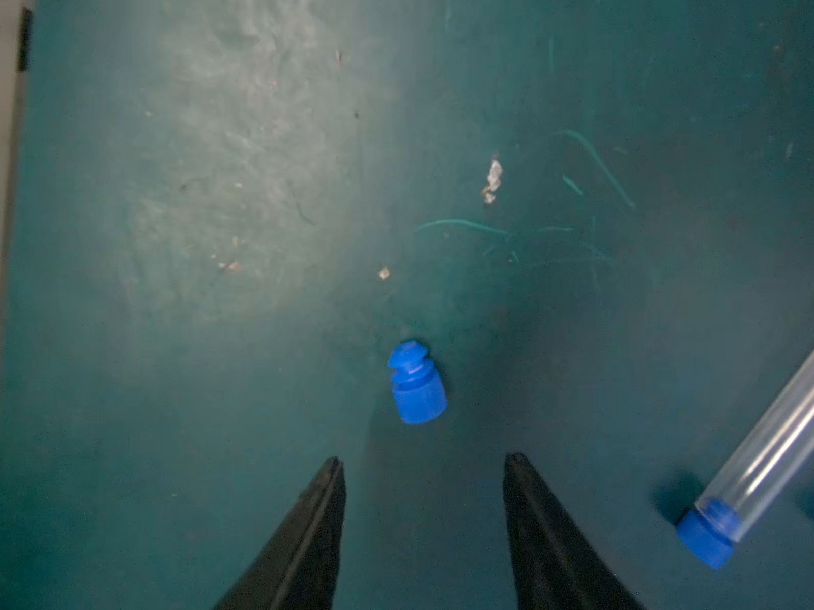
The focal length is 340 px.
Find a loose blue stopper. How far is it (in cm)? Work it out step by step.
Position in the image: (417, 385)
Opposite edges: (392, 389), (439, 374)
Size in the image = √((439 − 392)² + (389 − 374)²) = 49 px
True size ≈ 1.6 cm
Distance from the camera = focal length × true size / size in the image = 340 × 1.6 / 49 = 11.1 cm
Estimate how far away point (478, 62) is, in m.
0.097
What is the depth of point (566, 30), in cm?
9.8
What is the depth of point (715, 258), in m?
0.117
